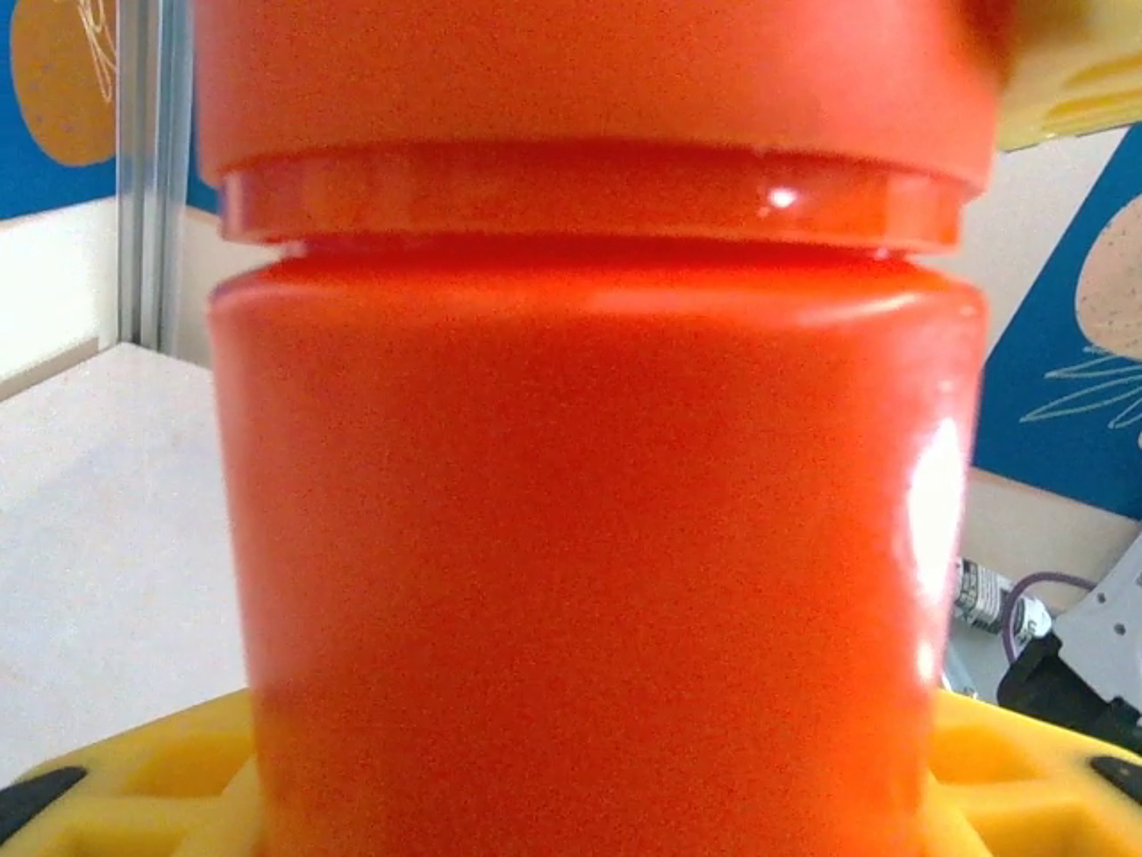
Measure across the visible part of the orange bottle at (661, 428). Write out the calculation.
Actual span ≈ 5.6 cm
Edges: (223, 428), (969, 428)
Apparent span = 969 − 223 = 746 px
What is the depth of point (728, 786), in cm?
5.0
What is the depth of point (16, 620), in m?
0.378
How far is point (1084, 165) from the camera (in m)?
0.564
